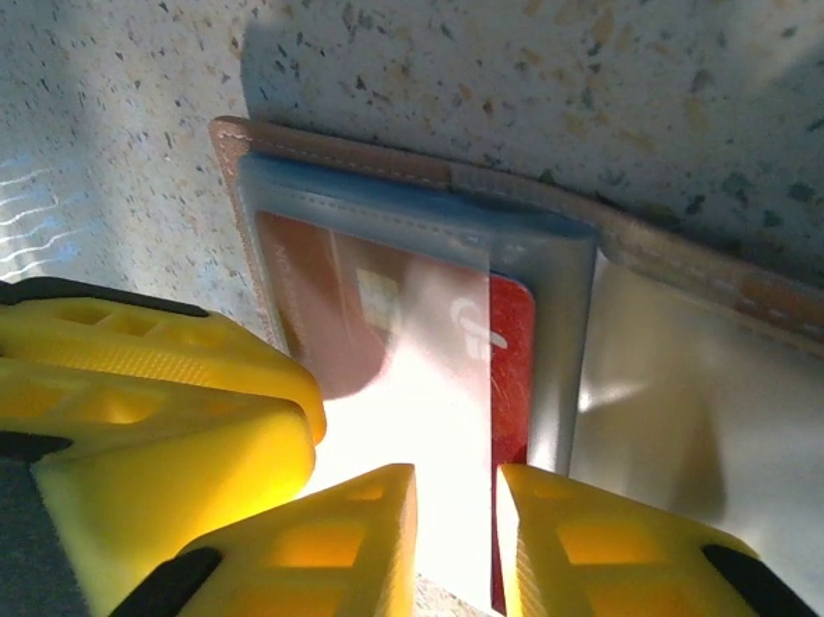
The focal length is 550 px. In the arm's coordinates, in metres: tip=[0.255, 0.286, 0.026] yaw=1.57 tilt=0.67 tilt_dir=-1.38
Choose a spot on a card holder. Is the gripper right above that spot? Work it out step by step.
Card holder: at (736, 404)
Spot straight below the gripper: (472, 473)
Gap right in the image ≈ 0.034 m
Gap up in the image ≈ 0.033 m
Image right, in the arm's axes = (cos(yaw), sin(yaw)) = (cos(1.57), sin(1.57)) = (0.001, 1.000)
Image up, in the arm's axes = (-sin(yaw), cos(yaw)) = (-1.000, 0.001)
Move = gap right × image right + gap up × image up = 0.034 × (0.001, 1.000) + 0.033 × (-1.000, 0.001) = (-0.033, 0.034) m
New position = tip + move = (0.255, 0.286) + (-0.033, 0.034) = (0.222, 0.320) m
Length of the move = √((-0.033)² + 0.034²) = 0.047 m
Lined up (within 0.02 m)? 0.047 ≥ 0.02, so no
